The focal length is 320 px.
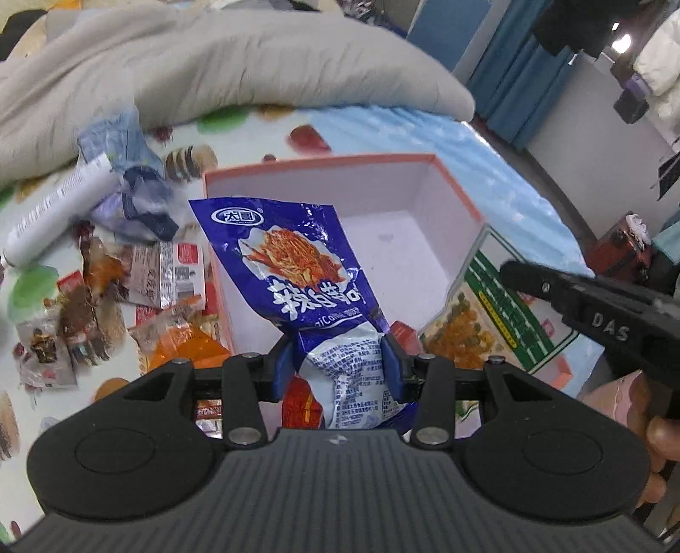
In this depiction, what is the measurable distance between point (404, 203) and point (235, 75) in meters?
0.385

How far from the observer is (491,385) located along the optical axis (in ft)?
0.267

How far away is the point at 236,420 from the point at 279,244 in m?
0.111

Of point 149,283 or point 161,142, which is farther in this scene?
point 161,142

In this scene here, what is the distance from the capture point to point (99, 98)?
36.0cm

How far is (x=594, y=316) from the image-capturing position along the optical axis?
4.49 inches

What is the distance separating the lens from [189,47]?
434mm

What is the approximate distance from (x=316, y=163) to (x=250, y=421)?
0.328 metres

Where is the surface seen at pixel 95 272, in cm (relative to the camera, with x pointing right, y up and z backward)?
(-28.4, -0.5, -28.9)

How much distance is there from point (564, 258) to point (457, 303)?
19.84 inches

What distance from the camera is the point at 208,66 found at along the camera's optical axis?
0.457m

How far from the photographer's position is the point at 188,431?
5.7 centimetres

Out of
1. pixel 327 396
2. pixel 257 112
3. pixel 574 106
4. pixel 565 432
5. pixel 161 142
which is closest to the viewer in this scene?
pixel 565 432

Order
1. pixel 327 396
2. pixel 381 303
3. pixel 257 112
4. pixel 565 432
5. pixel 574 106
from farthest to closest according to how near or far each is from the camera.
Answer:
1. pixel 574 106
2. pixel 257 112
3. pixel 381 303
4. pixel 327 396
5. pixel 565 432

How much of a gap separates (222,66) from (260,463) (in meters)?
0.615

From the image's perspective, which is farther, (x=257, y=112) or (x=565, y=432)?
(x=257, y=112)

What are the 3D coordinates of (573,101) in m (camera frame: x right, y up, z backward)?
(1.519, 1.080, -1.433)

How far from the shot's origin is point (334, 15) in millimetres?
764

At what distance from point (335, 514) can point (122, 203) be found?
42.6 cm

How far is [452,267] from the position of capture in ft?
1.419

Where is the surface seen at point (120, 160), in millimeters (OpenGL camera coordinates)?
(-311, 153, -352)

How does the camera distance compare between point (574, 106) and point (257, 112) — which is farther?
point (574, 106)

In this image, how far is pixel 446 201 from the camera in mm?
415
